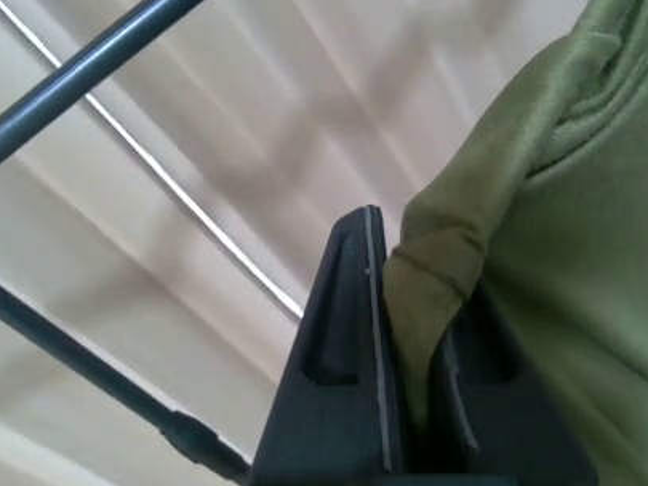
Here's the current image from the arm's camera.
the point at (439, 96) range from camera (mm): 660
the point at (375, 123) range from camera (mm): 664
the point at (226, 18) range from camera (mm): 540
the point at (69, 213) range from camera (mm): 572
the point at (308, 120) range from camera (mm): 618
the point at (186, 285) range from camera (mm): 653
